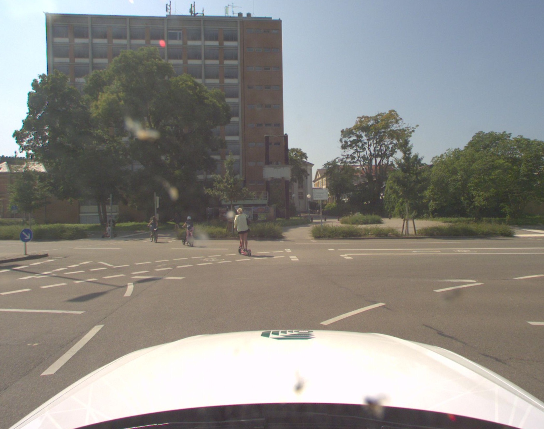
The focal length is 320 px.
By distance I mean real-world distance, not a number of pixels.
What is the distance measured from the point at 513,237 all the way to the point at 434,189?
10129 millimetres

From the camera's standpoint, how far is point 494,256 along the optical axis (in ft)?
35.7

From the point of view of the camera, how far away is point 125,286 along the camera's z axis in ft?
24.0

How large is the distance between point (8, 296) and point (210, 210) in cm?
2836

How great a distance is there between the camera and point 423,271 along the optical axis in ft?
27.2

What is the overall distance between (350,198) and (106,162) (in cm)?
3641

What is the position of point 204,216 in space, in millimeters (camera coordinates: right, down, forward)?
(-8550, 271, 41137)

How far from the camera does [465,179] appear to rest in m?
30.6

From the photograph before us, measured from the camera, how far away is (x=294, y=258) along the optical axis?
1154cm

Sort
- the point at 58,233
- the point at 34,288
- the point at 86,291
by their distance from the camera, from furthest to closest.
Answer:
the point at 58,233 > the point at 34,288 > the point at 86,291

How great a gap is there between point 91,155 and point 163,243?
15.2 metres

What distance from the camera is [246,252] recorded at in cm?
1283

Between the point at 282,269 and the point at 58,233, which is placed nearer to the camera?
the point at 282,269

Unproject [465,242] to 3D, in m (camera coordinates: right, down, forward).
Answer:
(10.28, 1.46, 16.61)

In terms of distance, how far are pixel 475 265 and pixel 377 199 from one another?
44.7 meters

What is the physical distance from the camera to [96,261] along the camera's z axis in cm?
1202

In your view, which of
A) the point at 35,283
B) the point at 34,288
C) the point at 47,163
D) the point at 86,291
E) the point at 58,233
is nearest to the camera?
the point at 86,291

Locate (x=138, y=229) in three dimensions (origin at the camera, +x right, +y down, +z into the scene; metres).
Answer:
(-13.14, 1.48, 32.16)

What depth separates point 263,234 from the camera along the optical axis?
22154 mm

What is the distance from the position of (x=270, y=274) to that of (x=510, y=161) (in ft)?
80.8

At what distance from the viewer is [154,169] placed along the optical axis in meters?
34.3

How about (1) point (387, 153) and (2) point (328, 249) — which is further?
(1) point (387, 153)

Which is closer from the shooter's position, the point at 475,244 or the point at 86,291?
the point at 86,291
